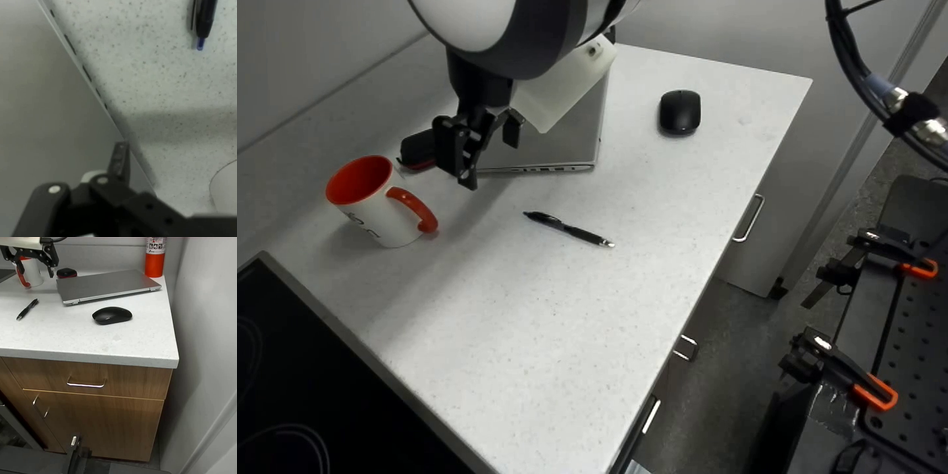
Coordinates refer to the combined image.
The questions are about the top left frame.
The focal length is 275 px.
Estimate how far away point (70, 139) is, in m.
0.212
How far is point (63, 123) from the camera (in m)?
0.201
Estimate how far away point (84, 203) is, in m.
0.111
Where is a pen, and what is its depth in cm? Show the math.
Pixel: (206, 12)
Edges: (191, 13), (214, 17)
Apparent span = √((214 − 191)² + (17 − 13)²) = 23 px
Actual span ≈ 1.5 cm
Depth = focal length × actual span ÷ apparent span = 275 × 1.5 ÷ 23 = 17.9 cm
